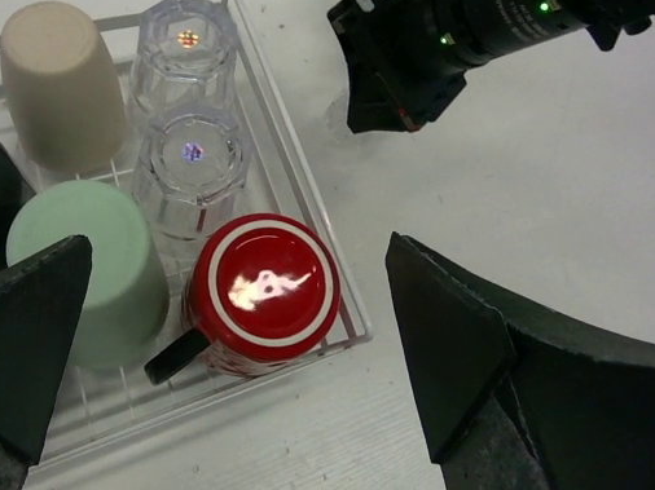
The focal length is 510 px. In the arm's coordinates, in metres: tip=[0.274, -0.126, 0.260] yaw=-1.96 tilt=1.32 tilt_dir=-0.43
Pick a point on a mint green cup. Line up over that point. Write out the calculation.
Mint green cup: at (128, 295)
Going straight down, the gripper lands at: (199, 343)
Gap right in the image ≈ -0.036 m
Gap up in the image ≈ 0.010 m
Image right, in the arm's axes = (cos(yaw), sin(yaw)) = (cos(-1.96), sin(-1.96)) = (-0.379, -0.925)
Image up, in the arm's axes = (-sin(yaw), cos(yaw)) = (0.925, -0.379)
Move = gap right × image right + gap up × image up = -0.036 × (-0.379, -0.925) + 0.010 × (0.925, -0.379) = (0.023, 0.030) m
Target = tip + move = (0.274, -0.126) + (0.023, 0.030) = (0.297, -0.096) m
Length of the move = √(0.023² + 0.030²) = 0.038 m
Lined up before the move (within 0.02 m)? 0.038 ≥ 0.02, so no
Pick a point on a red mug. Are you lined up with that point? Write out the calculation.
Red mug: at (260, 299)
Going straight down, the gripper lands at: (199, 343)
Gap right in the image ≈ 0.030 m
Gap up in the image ≈ 0.022 m
Image right, in the arm's axes = (cos(yaw), sin(yaw)) = (cos(-1.96), sin(-1.96)) = (-0.379, -0.925)
Image up, in the arm's axes = (-sin(yaw), cos(yaw)) = (0.925, -0.379)
Move = gap right × image right + gap up × image up = 0.030 × (-0.379, -0.925) + 0.022 × (0.925, -0.379) = (0.009, -0.036) m
Target = tip + move = (0.274, -0.126) + (0.009, -0.036) = (0.283, -0.162) m
Length of the move = √(0.009² + (-0.036)²) = 0.037 m
Lined up (within 0.02 m)? 0.037 ≥ 0.02, so no
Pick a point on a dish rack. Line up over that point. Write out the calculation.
Dish rack: at (105, 409)
Going straight down, the gripper lands at: (199, 343)
Gap right in the image ≈ -0.055 m
Gap up in the image ≈ -0.027 m
Image right, in the arm's axes = (cos(yaw), sin(yaw)) = (cos(-1.96), sin(-1.96)) = (-0.379, -0.925)
Image up, in the arm's axes = (-sin(yaw), cos(yaw)) = (0.925, -0.379)
Move = gap right × image right + gap up × image up = -0.055 × (-0.379, -0.925) + (-0.027) × (0.925, -0.379) = (-0.004, 0.061) m
Target = tip + move = (0.274, -0.126) + (-0.004, 0.061) = (0.270, -0.065) m
Length of the move = √((-0.004)² + 0.061²) = 0.061 m
Lined up before the move (within 0.02 m)? 0.061 ≥ 0.02, so no
